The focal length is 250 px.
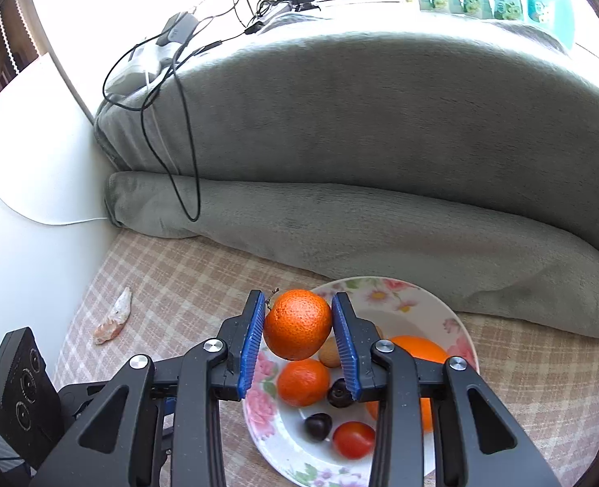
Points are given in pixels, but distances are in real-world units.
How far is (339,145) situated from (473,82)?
0.365 feet

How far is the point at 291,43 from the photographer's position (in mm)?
125

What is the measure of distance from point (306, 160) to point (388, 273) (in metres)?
0.119

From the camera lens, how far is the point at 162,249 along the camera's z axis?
333mm

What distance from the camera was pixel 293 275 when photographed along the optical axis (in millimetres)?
257

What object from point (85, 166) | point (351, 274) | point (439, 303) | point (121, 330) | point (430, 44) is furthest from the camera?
point (85, 166)

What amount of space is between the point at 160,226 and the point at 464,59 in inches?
15.34

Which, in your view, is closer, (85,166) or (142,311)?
(142,311)

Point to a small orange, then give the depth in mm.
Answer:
[297,324], 103 mm

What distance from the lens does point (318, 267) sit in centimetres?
23.1

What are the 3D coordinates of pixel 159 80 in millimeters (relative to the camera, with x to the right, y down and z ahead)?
(-152, -175, 197)

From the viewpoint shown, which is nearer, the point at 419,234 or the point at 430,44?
the point at 430,44

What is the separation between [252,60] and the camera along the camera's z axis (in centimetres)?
14.1

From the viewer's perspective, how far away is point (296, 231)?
0.218 m

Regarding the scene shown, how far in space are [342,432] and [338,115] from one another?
0.224m

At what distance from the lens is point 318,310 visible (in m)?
0.109

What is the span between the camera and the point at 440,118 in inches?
4.83

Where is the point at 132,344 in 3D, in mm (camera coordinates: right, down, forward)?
(-218, 135, 254)
